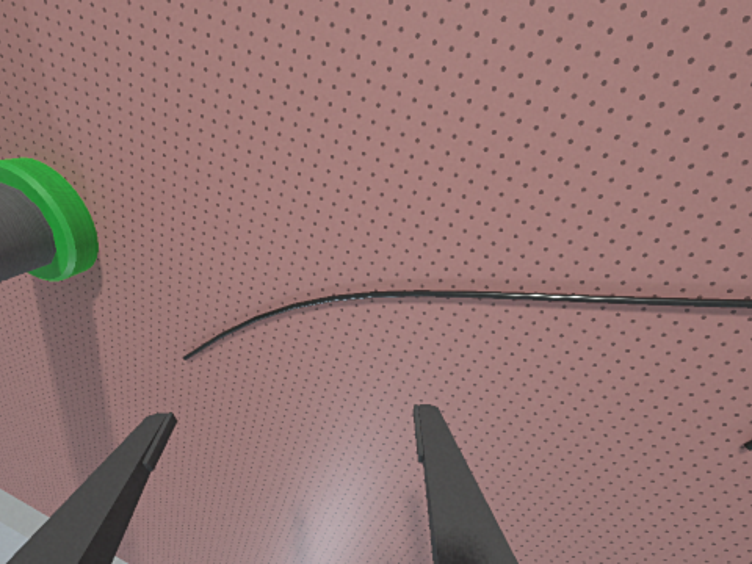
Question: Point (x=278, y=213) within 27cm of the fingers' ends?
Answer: Yes.

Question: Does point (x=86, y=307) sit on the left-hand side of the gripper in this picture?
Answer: Yes.

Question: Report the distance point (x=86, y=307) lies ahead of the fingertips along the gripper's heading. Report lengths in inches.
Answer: 6.7in.

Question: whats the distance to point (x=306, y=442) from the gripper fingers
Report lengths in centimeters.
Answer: 20.3cm.

